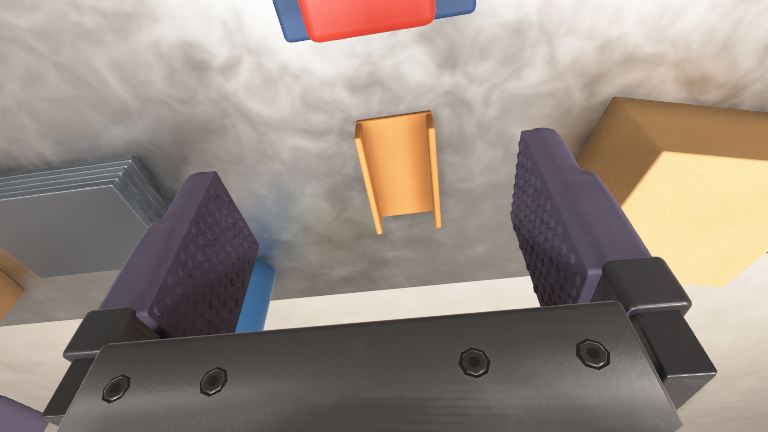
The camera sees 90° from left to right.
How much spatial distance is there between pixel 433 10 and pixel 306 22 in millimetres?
85

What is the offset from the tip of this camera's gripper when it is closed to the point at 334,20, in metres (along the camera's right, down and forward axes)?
(-0.029, -0.123, 0.125)

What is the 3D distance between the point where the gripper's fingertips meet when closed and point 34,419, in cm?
26.4

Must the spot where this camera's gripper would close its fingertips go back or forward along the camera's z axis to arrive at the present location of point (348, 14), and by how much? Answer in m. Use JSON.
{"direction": "forward", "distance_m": 0.122}

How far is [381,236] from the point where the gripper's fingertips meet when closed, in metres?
0.47

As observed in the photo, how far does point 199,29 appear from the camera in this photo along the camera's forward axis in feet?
1.25

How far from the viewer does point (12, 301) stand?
2.186 ft

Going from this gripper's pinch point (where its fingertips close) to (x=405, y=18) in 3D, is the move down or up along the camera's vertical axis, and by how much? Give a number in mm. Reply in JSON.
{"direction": "up", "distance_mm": 124}

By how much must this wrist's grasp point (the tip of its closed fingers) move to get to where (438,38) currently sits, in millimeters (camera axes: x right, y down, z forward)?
(59, -173, 259)

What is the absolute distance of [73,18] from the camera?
373 mm

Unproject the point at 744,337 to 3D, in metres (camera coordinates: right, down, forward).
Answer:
(2.478, 0.835, 2.639)

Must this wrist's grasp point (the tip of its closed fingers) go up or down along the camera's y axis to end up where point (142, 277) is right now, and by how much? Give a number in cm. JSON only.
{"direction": "down", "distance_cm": 2.2}

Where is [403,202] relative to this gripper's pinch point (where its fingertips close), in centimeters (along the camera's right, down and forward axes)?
(3.1, -1.2, 40.8)

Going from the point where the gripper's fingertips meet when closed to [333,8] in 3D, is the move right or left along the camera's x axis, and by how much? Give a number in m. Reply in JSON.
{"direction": "left", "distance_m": 0.029}

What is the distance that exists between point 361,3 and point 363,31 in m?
0.02

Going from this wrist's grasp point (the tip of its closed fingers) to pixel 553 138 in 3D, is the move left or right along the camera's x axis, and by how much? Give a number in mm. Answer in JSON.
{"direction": "right", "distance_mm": 51}

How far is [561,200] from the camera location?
91 mm

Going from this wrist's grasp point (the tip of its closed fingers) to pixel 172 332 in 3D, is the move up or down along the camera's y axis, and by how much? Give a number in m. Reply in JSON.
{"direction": "down", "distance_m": 0.035}

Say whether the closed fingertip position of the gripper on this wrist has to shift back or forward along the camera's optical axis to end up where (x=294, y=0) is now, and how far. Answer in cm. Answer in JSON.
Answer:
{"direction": "forward", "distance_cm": 20.6}
